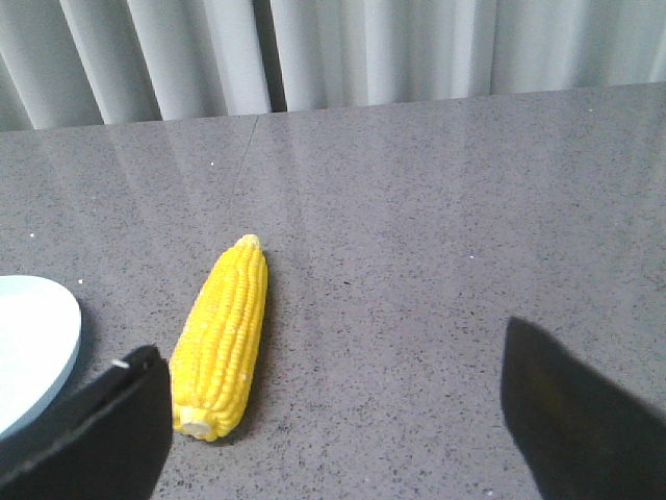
Prompt: Tell me how wide the corn is. Report lengths in metres.
Response: around 0.048 m

Prompt: Say which is more distant from the camera: the corn or the plate.
Response: the plate

Prompt: If you stretched a string from the corn located at (x=213, y=358) straight to the plate located at (x=40, y=313), how long would it be? Report lengths in metres.
Response: around 0.189 m

